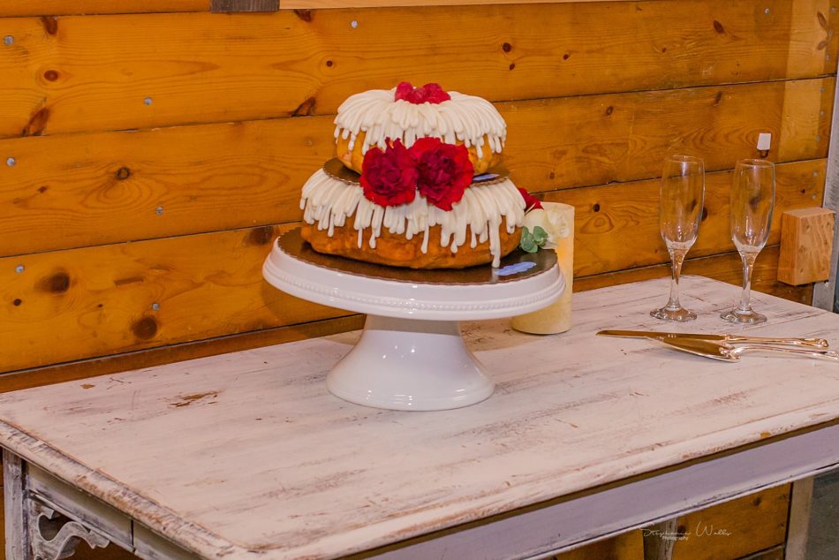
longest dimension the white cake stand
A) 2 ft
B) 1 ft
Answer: B) 1 ft
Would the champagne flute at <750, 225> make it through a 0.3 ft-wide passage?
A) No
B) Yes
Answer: B) Yes
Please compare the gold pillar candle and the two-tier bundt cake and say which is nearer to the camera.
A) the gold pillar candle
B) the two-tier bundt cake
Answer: B) the two-tier bundt cake
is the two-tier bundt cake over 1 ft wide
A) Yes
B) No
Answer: B) No
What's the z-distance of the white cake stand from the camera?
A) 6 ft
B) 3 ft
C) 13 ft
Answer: A) 6 ft
